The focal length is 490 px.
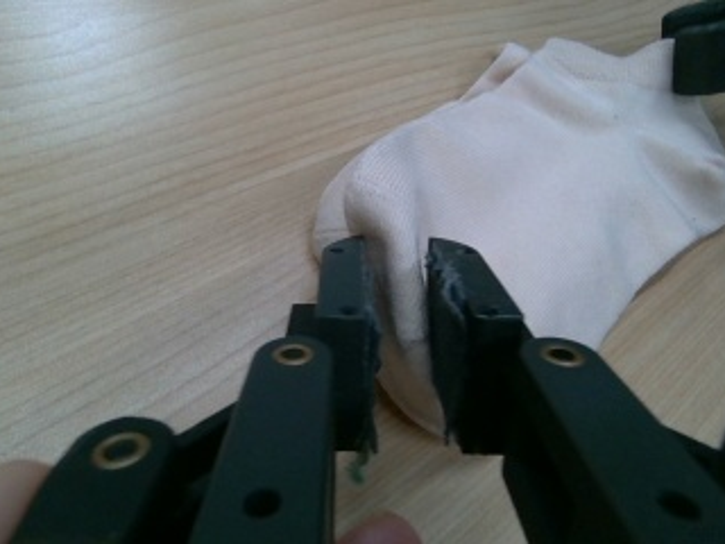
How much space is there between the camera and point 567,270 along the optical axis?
128 millimetres

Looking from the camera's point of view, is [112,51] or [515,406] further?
[112,51]

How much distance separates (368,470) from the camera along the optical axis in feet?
0.353

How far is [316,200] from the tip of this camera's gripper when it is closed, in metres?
0.044

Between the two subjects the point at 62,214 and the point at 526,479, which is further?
the point at 62,214

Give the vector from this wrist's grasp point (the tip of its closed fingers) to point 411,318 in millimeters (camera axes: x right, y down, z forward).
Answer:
(4, 2, -17)

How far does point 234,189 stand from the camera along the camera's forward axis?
135 mm

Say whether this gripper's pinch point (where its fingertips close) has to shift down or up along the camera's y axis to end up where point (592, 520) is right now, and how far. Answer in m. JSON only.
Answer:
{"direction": "down", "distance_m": 0.018}

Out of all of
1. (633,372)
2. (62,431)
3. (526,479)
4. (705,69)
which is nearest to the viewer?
(526,479)

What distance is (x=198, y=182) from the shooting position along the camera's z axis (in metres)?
0.132

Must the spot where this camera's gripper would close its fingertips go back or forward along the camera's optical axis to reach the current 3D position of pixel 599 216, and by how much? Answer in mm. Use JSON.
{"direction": "forward", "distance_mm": 35}

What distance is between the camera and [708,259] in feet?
0.584

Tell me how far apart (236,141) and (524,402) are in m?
0.111

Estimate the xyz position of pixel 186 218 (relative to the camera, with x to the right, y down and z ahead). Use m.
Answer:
(-0.045, -0.014, 0.126)

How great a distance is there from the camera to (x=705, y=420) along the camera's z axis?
0.141 meters

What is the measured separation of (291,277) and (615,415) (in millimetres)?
83

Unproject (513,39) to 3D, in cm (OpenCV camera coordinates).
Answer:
(6.6, -10.3, 21.8)

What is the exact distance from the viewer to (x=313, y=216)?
138 millimetres

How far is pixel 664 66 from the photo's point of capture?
0.190 m

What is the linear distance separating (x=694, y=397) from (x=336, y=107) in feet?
0.459

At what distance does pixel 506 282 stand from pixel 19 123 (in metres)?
0.131

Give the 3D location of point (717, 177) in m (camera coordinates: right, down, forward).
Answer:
(0.126, -0.034, 0.178)

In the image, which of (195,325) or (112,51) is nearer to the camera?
(195,325)

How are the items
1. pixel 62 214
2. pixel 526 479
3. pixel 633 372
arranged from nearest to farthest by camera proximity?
pixel 526 479
pixel 62 214
pixel 633 372

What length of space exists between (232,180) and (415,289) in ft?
0.220

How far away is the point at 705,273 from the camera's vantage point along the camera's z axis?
174 millimetres
